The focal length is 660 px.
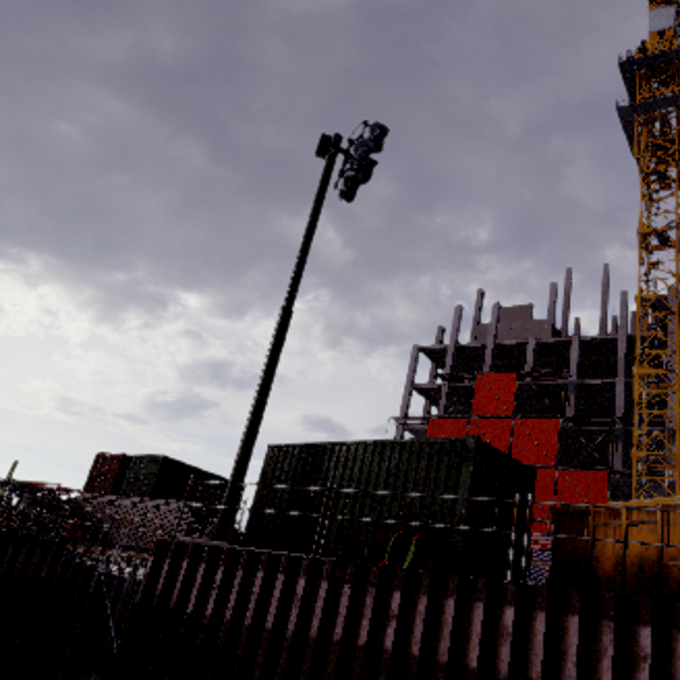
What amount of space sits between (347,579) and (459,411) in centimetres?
5262

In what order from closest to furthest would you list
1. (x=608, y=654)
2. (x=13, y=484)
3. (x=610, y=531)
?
(x=608, y=654)
(x=610, y=531)
(x=13, y=484)

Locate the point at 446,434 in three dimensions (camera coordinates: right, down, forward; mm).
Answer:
(9209, 7938, 55886)

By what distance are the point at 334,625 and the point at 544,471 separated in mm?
41122

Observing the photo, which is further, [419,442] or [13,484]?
[13,484]

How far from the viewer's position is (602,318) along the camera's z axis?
62.5 meters

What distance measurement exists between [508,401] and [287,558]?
43554 millimetres

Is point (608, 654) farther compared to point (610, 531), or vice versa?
point (610, 531)

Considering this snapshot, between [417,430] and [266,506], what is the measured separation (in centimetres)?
4612

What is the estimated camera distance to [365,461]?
47.5 ft

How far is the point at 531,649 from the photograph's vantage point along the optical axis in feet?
31.7

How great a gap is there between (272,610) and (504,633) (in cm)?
446

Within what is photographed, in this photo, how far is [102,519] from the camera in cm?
3486

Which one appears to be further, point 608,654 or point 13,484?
point 13,484

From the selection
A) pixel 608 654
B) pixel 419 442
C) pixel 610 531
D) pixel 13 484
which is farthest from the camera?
pixel 13 484

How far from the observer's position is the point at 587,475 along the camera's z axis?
4735 cm

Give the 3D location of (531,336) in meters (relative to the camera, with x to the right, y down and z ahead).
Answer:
(18.56, -0.27, 61.92)

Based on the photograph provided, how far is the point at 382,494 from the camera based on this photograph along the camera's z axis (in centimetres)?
1374

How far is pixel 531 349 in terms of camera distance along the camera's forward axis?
56.7 m

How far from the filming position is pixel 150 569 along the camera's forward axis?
48.3 feet

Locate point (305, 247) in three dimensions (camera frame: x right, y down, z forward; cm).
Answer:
(-82, -245, 1772)

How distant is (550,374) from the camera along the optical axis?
5352cm

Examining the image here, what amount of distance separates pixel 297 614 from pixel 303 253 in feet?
29.3
